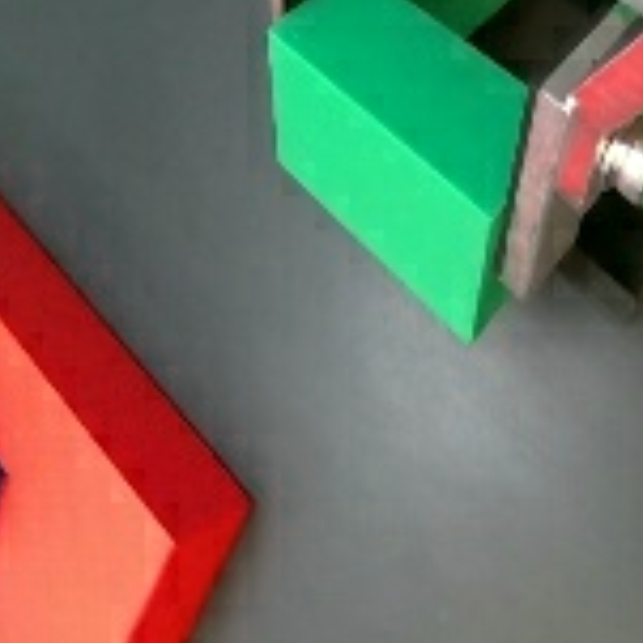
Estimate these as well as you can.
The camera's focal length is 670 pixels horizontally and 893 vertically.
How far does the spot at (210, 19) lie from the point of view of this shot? 27.4 centimetres.
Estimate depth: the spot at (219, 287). 27.2 centimetres.
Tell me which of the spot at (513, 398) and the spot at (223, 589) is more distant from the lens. The spot at (223, 589).
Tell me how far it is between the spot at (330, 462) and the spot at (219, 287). 6.9 centimetres.
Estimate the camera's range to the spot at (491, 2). 20.0 centimetres.
